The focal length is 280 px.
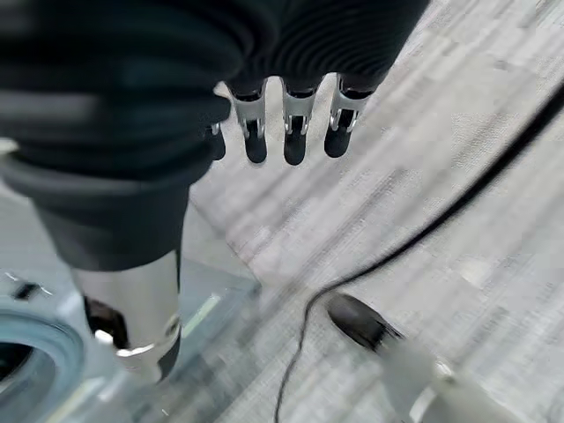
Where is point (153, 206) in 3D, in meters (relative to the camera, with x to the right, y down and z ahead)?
(-0.028, -0.004, 0.066)

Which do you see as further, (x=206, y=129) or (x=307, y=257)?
(x=307, y=257)

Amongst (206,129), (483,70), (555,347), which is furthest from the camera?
(483,70)

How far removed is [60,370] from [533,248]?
0.76 m

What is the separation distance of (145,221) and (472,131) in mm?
720

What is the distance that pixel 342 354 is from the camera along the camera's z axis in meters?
0.53

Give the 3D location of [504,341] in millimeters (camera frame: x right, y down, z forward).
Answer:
(404, 201, 477)

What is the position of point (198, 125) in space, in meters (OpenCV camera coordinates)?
(-0.017, -0.023, 0.065)

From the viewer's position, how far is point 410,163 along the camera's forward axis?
60.6 cm

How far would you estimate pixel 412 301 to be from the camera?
0.53 meters

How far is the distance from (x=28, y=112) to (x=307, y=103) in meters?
0.12

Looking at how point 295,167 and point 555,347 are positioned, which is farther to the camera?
point 295,167

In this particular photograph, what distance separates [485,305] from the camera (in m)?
0.50

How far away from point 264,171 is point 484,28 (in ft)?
2.07

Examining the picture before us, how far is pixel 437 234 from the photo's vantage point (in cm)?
54.7

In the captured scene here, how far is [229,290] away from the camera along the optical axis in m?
0.55

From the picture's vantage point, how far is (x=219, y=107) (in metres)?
0.07

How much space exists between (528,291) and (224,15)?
0.66 meters

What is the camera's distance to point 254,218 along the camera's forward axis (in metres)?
0.67

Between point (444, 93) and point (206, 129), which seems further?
point (444, 93)

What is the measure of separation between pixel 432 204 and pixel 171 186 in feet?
2.01

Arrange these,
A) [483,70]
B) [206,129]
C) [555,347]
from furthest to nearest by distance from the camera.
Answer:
[483,70] → [555,347] → [206,129]

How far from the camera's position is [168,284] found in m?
0.09
